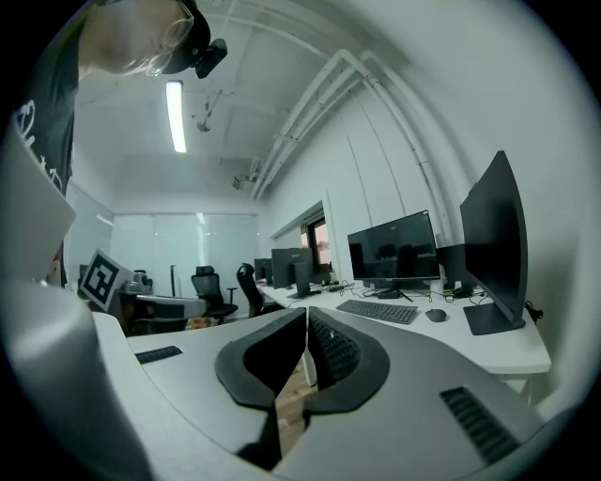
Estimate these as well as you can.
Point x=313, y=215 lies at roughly 2.22m from the camera.
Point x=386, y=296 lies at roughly 0.77m from the camera.
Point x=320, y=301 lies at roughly 0.99m from the camera.
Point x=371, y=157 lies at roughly 1.13m from the camera.
